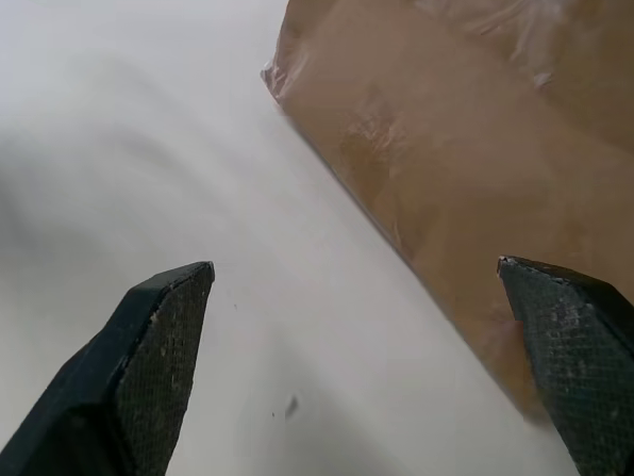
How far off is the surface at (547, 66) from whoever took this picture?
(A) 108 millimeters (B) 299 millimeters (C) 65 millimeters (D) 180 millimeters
(A)
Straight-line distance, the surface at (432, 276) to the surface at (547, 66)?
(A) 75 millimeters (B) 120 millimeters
(A)
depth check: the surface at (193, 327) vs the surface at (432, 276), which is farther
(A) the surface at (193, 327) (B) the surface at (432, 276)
(B)
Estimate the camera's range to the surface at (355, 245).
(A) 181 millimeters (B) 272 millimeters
(A)
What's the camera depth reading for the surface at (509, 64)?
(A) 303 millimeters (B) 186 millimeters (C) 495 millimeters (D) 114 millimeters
(D)
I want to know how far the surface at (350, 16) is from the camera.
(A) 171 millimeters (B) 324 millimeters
(A)
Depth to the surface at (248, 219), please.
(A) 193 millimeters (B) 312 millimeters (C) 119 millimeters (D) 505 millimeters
(A)
